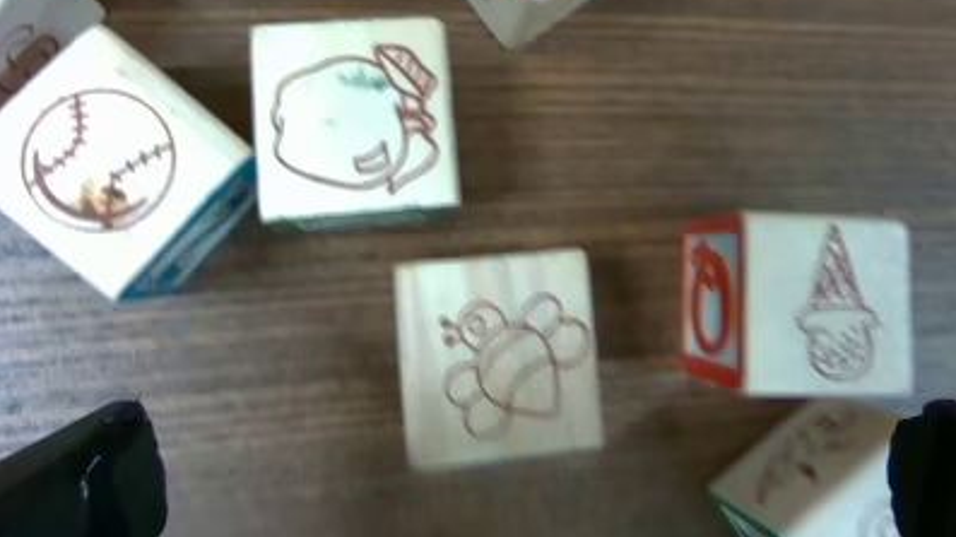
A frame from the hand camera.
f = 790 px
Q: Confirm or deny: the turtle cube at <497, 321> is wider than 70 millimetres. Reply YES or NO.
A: NO
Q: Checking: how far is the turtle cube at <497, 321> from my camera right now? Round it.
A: 12 centimetres
